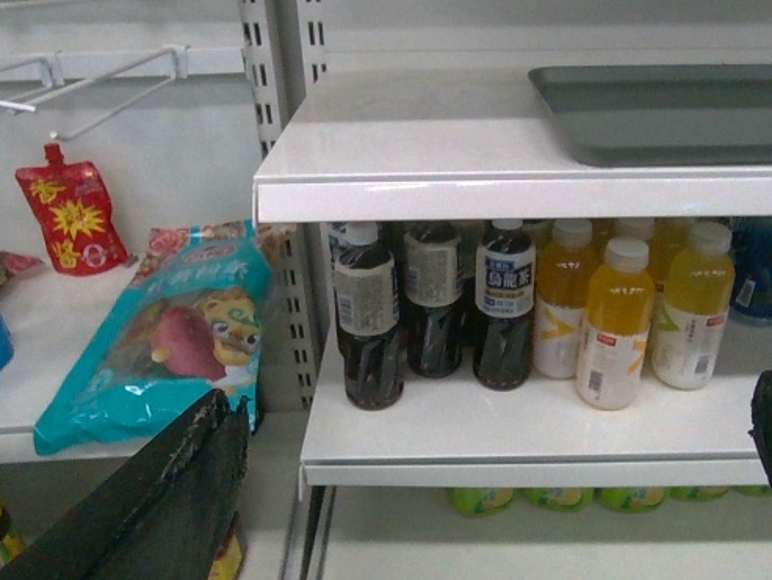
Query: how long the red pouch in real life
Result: 17.5 cm
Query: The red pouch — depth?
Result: 80.4 cm
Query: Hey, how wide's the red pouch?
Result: 9.3 cm
